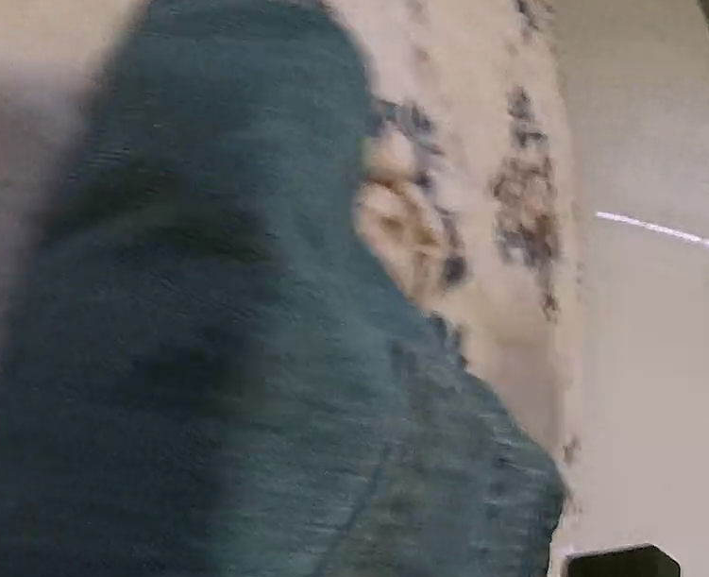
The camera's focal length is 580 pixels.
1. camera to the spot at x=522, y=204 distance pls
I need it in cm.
46.2 centimeters.
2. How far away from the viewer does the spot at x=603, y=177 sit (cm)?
74.4 centimeters.
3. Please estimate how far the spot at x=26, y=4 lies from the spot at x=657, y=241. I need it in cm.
74.3 centimeters.
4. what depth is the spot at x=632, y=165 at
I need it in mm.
738 millimeters.
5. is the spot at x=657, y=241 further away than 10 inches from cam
Yes.
